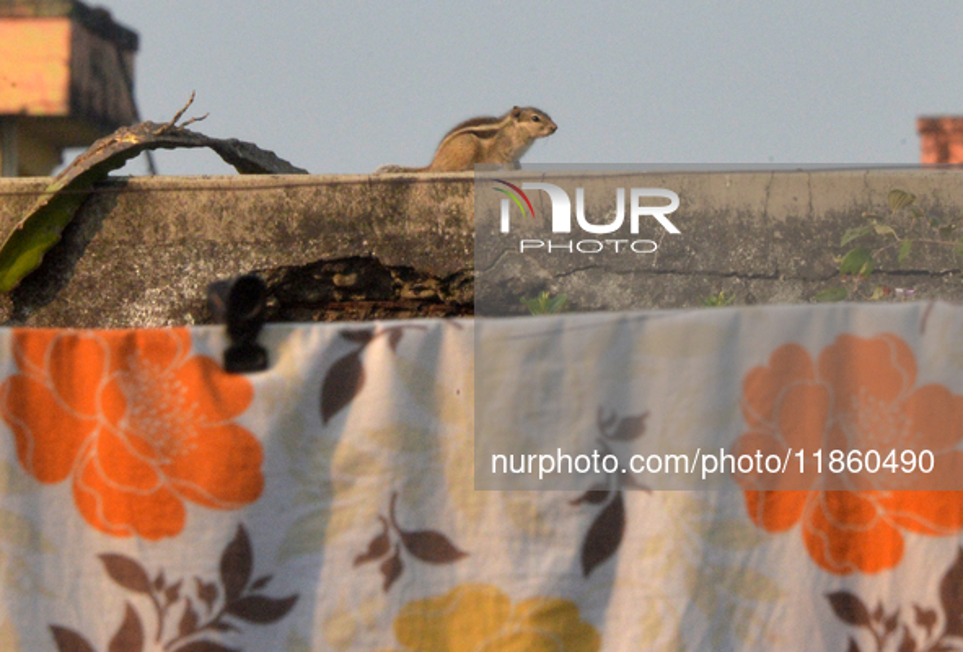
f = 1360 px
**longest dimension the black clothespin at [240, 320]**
70 millimetres

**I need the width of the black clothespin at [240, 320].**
36 millimetres

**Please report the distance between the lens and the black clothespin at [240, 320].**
995 millimetres

